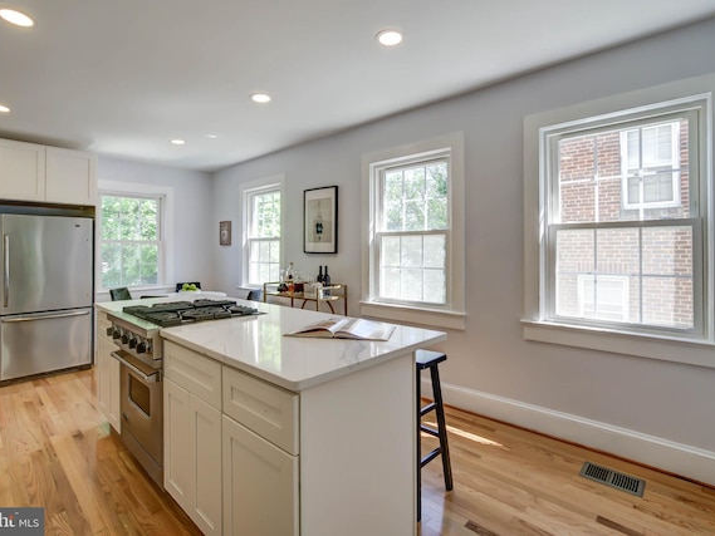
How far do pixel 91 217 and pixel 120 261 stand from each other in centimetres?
88

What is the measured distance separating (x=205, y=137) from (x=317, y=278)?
1891 mm

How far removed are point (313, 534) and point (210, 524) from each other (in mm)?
620

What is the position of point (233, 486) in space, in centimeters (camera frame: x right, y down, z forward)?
(-46, 81, 138)

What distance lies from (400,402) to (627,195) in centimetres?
192

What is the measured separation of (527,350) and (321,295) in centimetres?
183

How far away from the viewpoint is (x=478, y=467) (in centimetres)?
218

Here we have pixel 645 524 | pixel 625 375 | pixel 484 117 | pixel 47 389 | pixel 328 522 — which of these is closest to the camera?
pixel 328 522

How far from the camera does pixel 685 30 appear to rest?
2.01 m

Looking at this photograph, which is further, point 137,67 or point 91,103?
point 91,103

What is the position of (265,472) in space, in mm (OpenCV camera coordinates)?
(-300, 671, 1230)

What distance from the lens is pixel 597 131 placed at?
2.36 m

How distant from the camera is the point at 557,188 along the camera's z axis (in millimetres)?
2524

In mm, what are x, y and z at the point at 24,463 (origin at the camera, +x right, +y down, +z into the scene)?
(-1993, 1174, 2254)

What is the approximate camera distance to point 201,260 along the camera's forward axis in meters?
5.63

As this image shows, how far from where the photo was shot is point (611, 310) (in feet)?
7.65

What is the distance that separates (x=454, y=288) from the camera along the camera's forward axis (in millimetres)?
2943

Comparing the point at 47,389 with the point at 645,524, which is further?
the point at 47,389

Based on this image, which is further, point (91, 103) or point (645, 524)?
point (91, 103)

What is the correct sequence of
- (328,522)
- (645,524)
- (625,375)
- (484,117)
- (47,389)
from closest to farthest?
1. (328,522)
2. (645,524)
3. (625,375)
4. (484,117)
5. (47,389)

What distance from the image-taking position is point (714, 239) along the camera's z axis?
194cm

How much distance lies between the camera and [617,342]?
2236 mm

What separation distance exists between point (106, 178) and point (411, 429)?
495 cm
